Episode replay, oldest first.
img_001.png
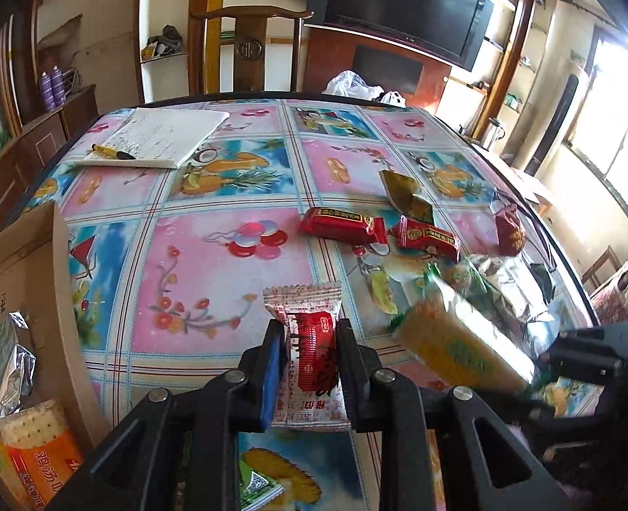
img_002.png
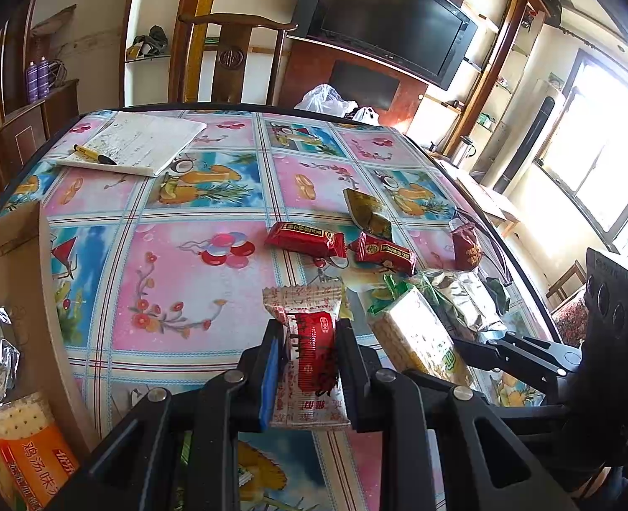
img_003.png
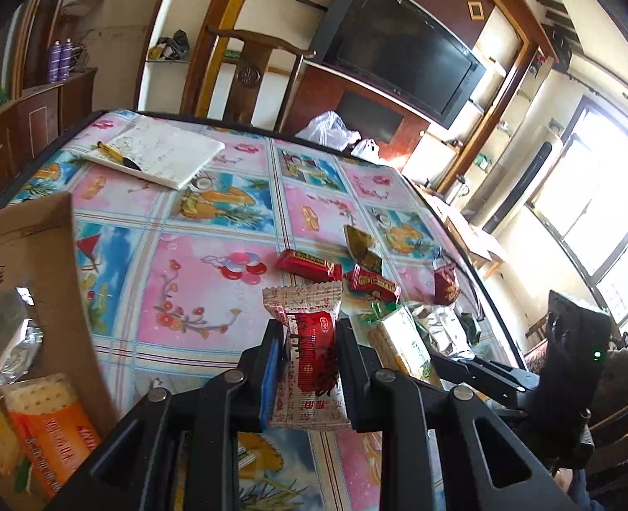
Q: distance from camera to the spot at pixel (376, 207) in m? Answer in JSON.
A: {"value_m": 0.460}
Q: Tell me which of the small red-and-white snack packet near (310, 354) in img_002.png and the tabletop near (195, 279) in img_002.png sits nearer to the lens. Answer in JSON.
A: {"value": "small red-and-white snack packet"}
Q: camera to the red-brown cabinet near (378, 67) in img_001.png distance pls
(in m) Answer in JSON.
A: {"value_m": 1.258}
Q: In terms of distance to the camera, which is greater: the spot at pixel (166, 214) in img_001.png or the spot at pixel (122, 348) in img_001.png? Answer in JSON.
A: {"value": "spot at pixel (166, 214) in img_001.png"}
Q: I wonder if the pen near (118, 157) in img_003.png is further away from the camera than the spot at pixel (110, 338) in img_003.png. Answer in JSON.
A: {"value": true}
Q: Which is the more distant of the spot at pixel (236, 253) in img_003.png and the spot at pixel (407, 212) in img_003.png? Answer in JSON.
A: {"value": "spot at pixel (407, 212) in img_003.png"}
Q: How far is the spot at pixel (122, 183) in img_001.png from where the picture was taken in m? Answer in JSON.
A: {"value_m": 0.222}
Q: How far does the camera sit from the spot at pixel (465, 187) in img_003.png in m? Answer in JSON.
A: {"value_m": 1.982}
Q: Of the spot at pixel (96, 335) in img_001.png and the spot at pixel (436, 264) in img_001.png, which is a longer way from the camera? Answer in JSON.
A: {"value": "spot at pixel (436, 264) in img_001.png"}
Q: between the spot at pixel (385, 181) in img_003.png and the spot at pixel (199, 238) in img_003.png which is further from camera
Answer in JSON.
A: {"value": "spot at pixel (385, 181) in img_003.png"}
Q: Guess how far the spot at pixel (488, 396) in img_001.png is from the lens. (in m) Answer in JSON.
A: {"value_m": 0.104}
